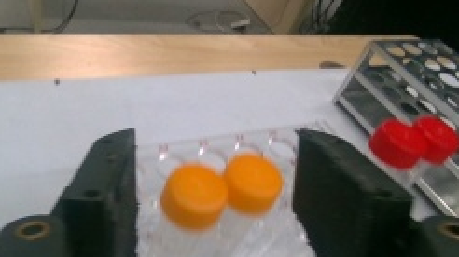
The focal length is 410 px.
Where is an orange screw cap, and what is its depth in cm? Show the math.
Pixel: (194, 196)
Endpoints: (179, 227), (208, 168)
Size in pixels = √((208 - 179)² + (227 - 168)²) = 66 px
Physical size ≈ 2.2 cm
Depth = focal length × physical size / size in pixels = 410 × 2.2 / 66 = 13.7 cm
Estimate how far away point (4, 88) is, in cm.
31.8
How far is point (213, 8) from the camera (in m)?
2.135
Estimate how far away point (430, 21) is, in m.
1.243
